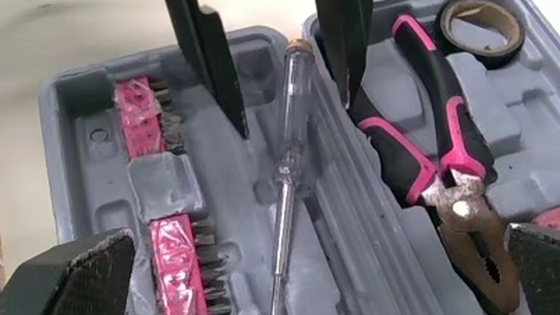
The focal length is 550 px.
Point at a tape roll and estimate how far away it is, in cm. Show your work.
Location: (485, 13)
Edges: (439, 15), (521, 47)
Apparent size = sqrt((521 - 439)**2 + (47 - 15)**2) = 88 px
True size ~ 4.2 cm
Distance = focal length * true size / apparent size = 550 * 4.2 / 88 = 26.2 cm
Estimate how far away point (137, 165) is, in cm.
22.5
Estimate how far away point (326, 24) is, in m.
0.210
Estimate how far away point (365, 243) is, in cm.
20.7
